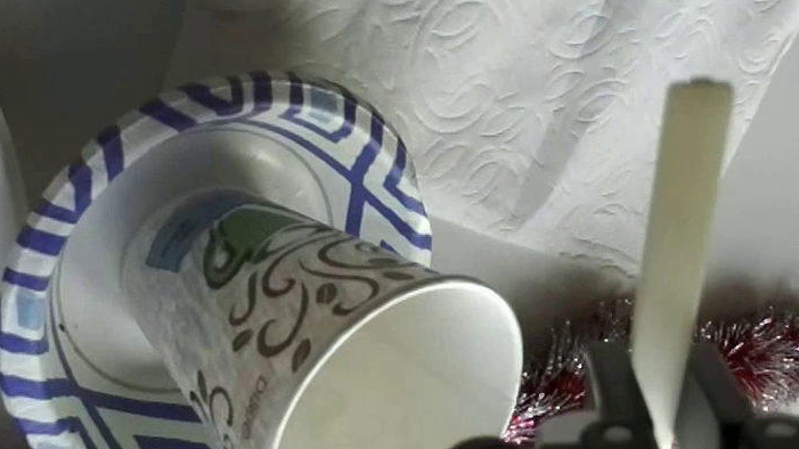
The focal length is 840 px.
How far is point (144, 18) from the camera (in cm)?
23.9
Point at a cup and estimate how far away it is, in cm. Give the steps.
Pixel: (277, 299)
Edges: (191, 404), (421, 266)
Apparent size = √((421 − 191)² + (404 − 266)²) = 268 px
True size ≈ 7.5 cm
Depth = focal length × true size / apparent size = 840 × 7.5 / 268 = 23.5 cm
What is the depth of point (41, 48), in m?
0.225
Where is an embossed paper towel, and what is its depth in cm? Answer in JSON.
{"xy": [511, 8], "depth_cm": 33.1}
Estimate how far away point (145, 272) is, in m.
0.257
